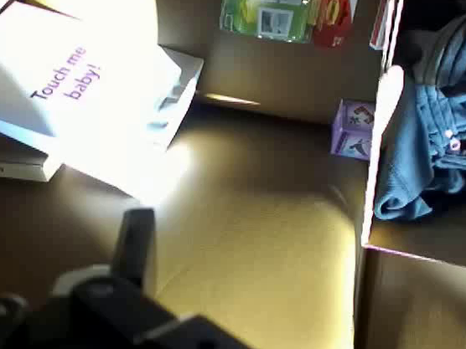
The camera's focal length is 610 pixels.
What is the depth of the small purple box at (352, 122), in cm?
87.8
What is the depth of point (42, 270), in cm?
75.5
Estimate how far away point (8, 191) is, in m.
0.83
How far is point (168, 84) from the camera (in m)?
0.85
